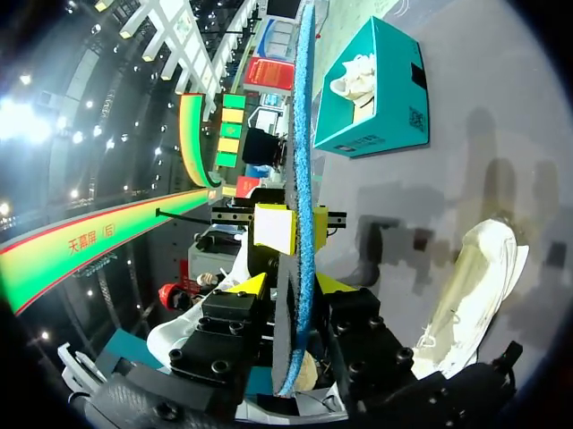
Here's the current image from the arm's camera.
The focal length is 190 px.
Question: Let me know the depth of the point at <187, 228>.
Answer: 7106 mm

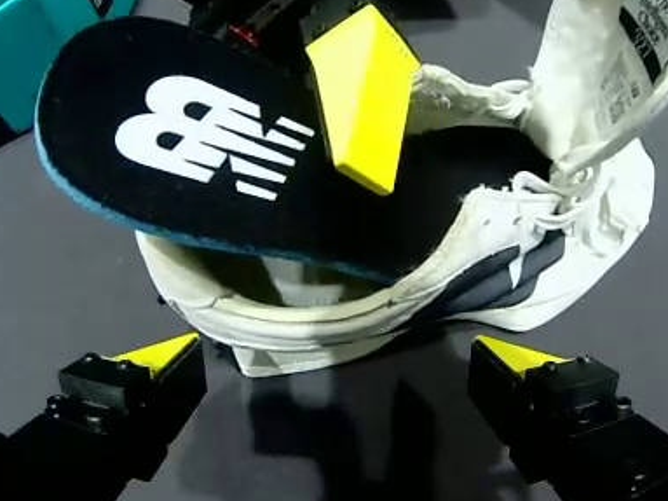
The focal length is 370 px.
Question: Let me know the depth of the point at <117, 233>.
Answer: 231 mm

